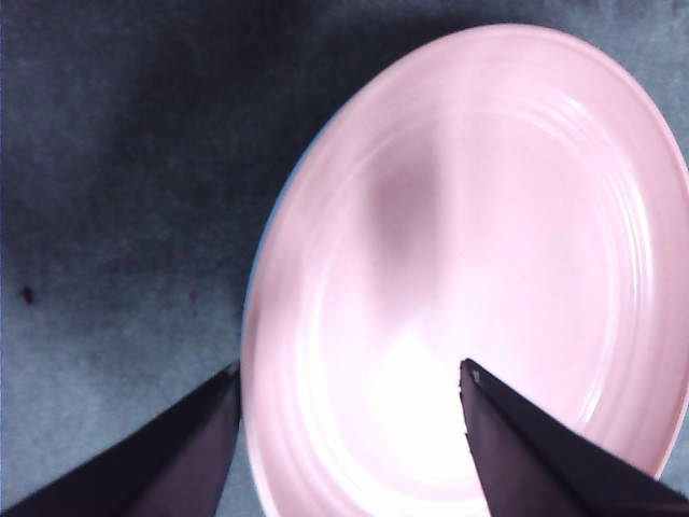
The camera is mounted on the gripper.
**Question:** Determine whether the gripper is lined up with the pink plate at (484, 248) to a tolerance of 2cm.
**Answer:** No.

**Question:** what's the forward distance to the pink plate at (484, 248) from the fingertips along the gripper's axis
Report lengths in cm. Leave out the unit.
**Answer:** 7.0

